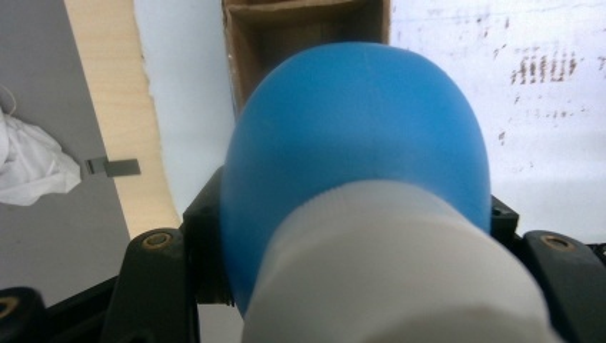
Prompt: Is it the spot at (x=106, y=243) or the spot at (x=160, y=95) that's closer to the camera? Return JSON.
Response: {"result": "spot at (x=160, y=95)"}

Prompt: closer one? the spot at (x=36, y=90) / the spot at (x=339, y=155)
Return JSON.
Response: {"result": "spot at (x=339, y=155)"}

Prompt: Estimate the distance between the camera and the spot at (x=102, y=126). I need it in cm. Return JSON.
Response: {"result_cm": 39}

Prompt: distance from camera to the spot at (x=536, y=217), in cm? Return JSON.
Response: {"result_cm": 41}

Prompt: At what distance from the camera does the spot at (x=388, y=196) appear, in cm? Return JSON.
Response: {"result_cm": 7}

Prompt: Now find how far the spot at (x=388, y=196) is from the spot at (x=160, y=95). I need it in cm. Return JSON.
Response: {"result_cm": 37}

